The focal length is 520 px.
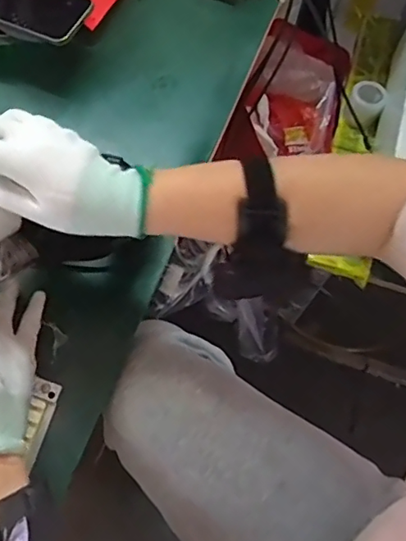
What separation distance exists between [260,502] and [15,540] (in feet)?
0.701

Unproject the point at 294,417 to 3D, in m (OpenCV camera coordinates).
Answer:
(0.084, 0.136, 0.540)

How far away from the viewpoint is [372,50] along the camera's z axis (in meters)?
0.875

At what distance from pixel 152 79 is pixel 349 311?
0.692 metres

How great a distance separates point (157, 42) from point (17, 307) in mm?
375

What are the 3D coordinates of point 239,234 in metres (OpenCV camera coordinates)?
(0.026, -0.028, 0.390)

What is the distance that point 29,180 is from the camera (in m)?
0.352

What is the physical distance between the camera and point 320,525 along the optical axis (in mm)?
470

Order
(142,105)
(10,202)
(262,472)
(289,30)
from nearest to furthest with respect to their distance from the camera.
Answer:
(10,202), (262,472), (142,105), (289,30)

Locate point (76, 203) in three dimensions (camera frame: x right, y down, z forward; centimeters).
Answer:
(-9.0, -4.8, 36.0)

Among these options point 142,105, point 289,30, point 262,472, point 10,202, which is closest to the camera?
point 10,202

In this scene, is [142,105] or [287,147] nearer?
[142,105]

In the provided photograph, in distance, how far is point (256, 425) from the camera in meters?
0.490

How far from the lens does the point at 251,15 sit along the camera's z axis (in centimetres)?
62.7

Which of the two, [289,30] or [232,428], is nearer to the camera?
[232,428]

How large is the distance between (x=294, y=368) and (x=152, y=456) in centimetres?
77.8

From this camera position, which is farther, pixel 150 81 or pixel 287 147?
pixel 287 147

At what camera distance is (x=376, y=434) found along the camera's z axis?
1175mm

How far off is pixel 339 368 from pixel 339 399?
6.9 cm

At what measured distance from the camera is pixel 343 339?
114.0cm

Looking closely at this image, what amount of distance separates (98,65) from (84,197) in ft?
1.014

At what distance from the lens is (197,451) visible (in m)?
0.452

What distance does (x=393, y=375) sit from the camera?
3.715 feet
